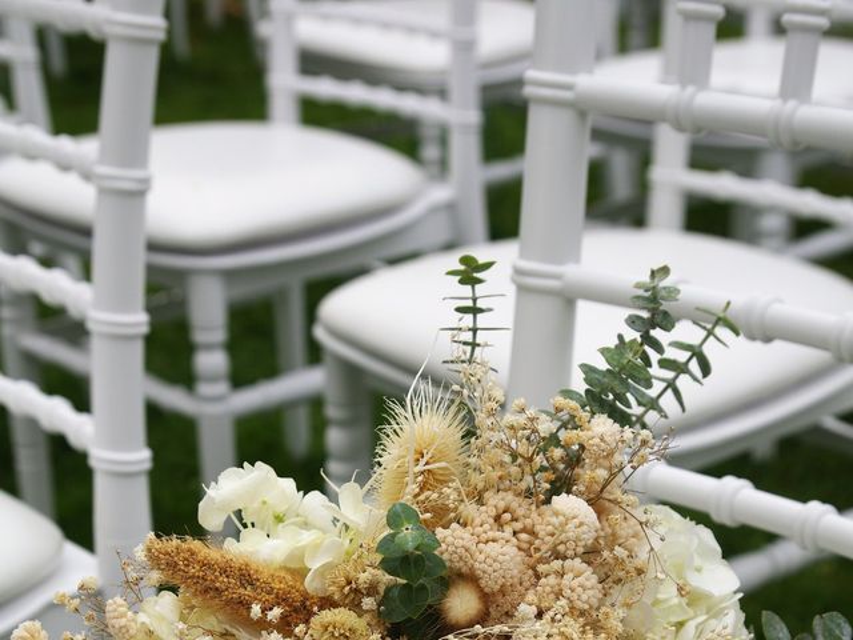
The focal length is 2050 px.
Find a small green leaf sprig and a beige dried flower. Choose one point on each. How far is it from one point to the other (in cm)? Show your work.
Small green leaf sprig: pixel (640, 355), depth ≈ 106.6 cm
Beige dried flower: pixel (232, 583), depth ≈ 96.5 cm
Difference in the image plane ≈ 22.8 cm
Depth difference = 106.6 - 96.5 = 10.1 cm
Straight-line distance = √(difference in the image plane² + depth difference²) = √(22.8² + 10.1²) = 24.9 cm
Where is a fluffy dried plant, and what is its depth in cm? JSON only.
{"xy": [423, 454], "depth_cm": 101.3}
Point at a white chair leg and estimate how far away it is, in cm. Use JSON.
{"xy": [211, 370], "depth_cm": 218.6}
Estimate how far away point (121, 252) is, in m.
1.434
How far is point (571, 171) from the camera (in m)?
1.356
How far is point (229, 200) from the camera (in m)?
2.131
